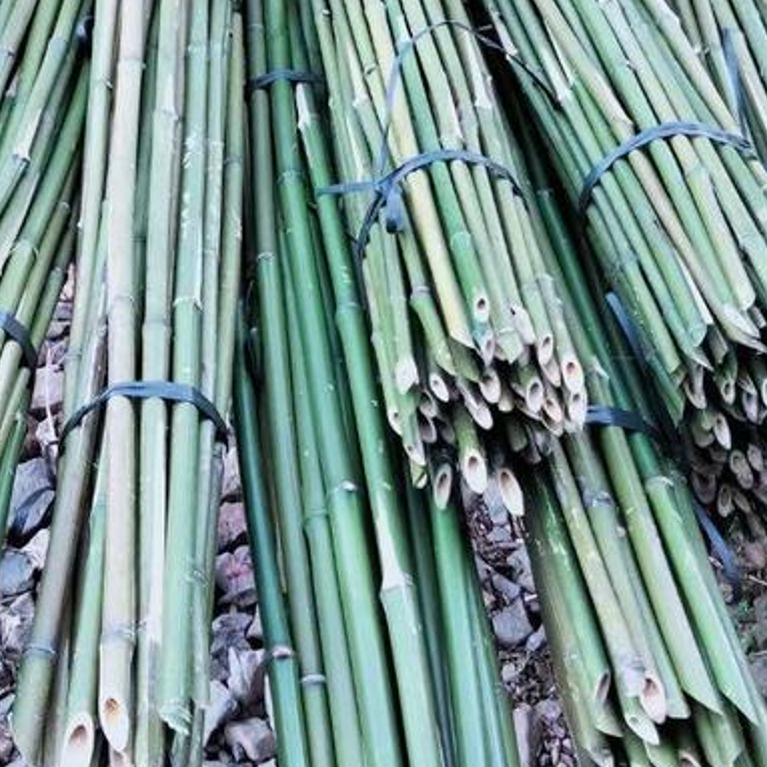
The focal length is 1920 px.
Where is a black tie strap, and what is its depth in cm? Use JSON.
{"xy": [155, 393], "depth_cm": 195.6}
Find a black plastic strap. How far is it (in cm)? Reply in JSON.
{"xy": [653, 139], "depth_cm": 217.8}
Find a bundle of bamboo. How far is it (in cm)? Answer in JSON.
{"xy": [143, 241], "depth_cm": 210.3}
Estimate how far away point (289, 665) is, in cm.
195.0
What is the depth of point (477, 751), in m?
1.869
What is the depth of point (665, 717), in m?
1.808
